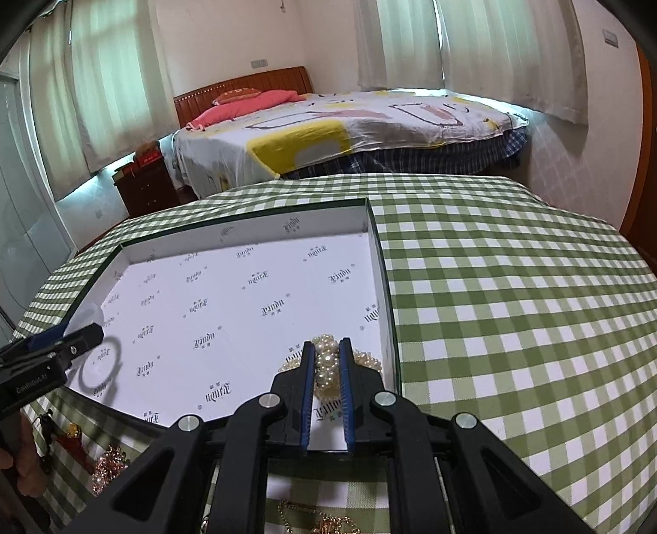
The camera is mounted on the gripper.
Q1. Determine the additional camera distance of the spot at pixel 469,144 over the spot at pixel 239,187.
A1. 30.9 cm

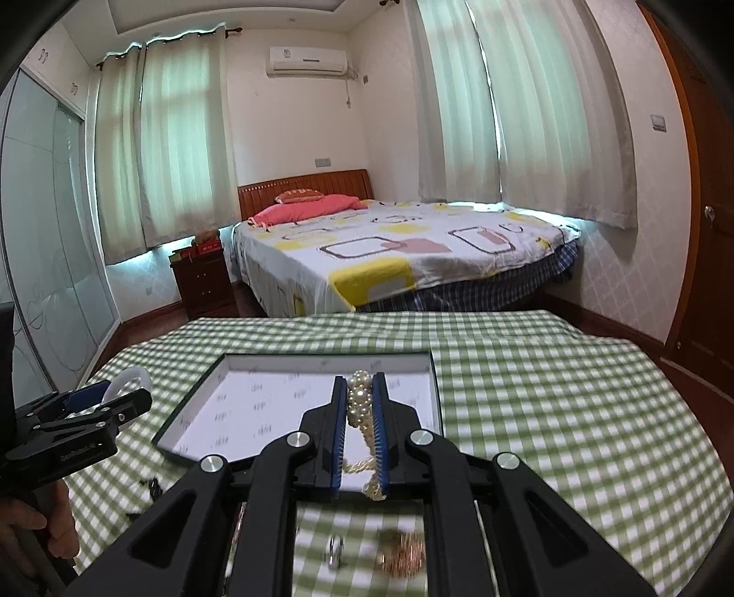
Q2. Determine the additional camera distance of the spot at pixel 160,264 over the spot at pixel 569,451.
A2. 183.9 cm

